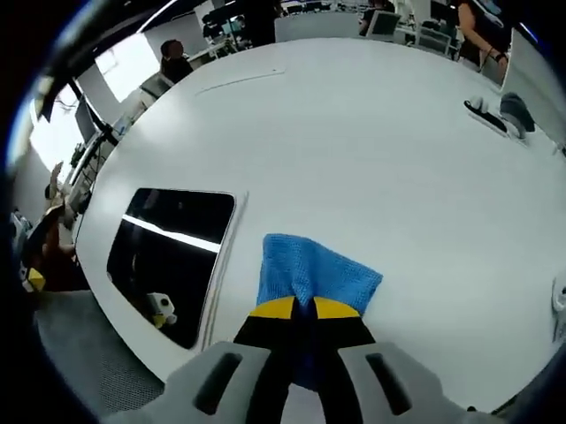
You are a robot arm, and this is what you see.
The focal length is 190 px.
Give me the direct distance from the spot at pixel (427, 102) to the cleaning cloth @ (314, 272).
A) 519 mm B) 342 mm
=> B) 342 mm
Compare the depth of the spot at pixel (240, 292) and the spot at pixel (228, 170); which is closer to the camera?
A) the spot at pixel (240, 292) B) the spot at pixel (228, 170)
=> A) the spot at pixel (240, 292)
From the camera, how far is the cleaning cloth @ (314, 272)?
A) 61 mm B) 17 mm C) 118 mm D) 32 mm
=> C) 118 mm
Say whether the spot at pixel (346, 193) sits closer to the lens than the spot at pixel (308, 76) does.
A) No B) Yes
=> B) Yes
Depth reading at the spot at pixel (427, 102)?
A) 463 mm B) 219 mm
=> B) 219 mm
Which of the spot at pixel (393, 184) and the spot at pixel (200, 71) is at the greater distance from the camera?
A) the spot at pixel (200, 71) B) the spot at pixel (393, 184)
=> A) the spot at pixel (200, 71)
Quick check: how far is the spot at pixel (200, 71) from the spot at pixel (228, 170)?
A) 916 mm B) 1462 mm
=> A) 916 mm
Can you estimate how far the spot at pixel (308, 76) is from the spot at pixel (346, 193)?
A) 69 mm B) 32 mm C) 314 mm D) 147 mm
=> C) 314 mm
